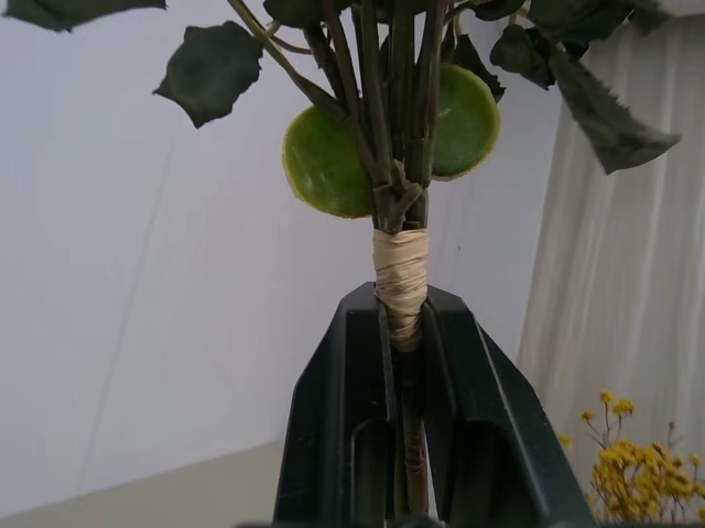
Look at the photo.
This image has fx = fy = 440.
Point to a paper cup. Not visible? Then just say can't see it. can't see it
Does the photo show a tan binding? Yes
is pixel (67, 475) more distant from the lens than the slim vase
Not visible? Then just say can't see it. can't see it
